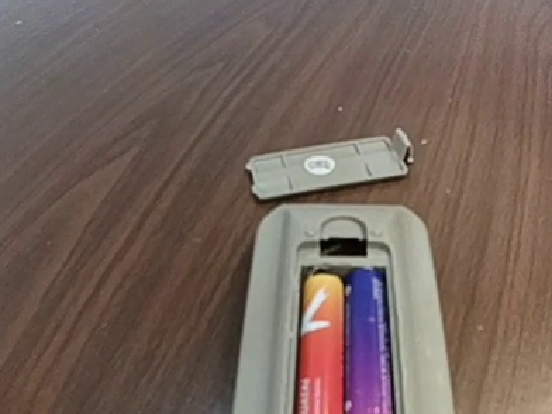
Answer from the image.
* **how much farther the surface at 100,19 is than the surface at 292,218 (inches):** 9
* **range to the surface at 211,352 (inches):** 5
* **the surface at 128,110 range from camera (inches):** 9
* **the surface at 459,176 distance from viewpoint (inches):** 7
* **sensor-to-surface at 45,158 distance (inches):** 8
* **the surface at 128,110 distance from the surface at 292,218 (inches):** 5
